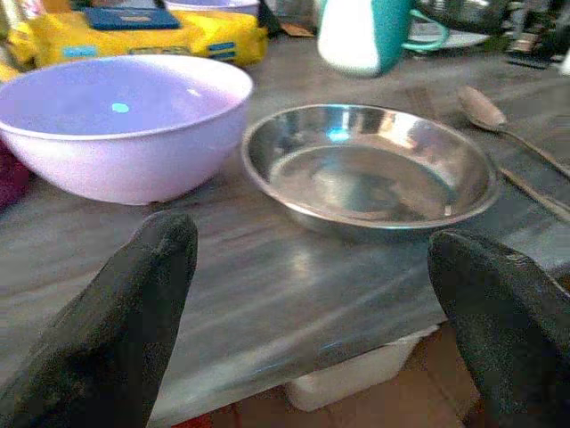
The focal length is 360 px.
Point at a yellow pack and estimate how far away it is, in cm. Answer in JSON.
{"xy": [50, 39], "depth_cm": 32.2}
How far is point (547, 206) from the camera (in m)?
0.231
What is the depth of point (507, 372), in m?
0.069
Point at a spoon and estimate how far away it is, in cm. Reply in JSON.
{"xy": [482, 111], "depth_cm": 33.6}
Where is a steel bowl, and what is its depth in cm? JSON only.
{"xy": [357, 171], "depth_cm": 25.1}
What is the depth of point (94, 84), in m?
0.238
